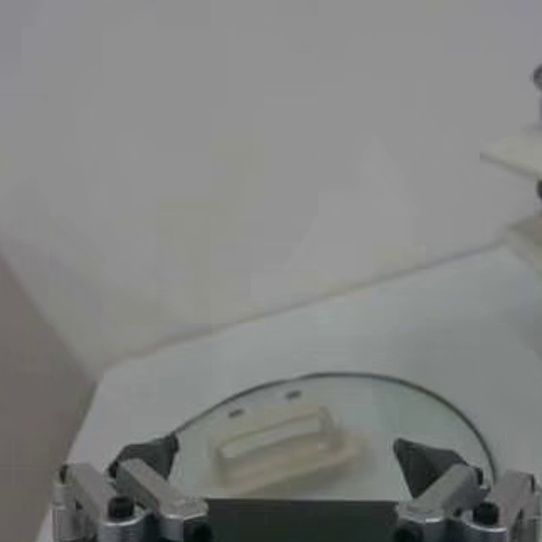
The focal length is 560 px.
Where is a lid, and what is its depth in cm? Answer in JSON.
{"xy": [292, 441], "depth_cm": 38.1}
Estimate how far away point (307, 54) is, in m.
0.56
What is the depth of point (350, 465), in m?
0.40
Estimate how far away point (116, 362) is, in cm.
68.8
